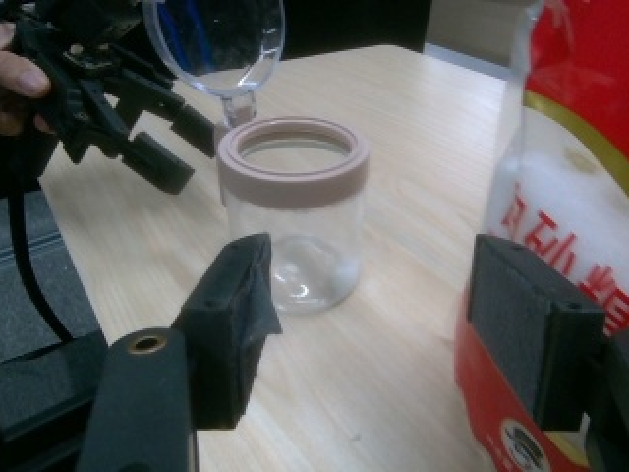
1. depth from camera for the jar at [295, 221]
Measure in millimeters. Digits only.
212
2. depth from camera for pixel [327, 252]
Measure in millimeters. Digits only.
232
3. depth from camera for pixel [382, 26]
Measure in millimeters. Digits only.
1234
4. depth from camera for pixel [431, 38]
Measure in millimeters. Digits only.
1952
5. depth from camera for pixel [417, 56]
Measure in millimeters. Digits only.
684
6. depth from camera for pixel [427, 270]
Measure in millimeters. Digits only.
283
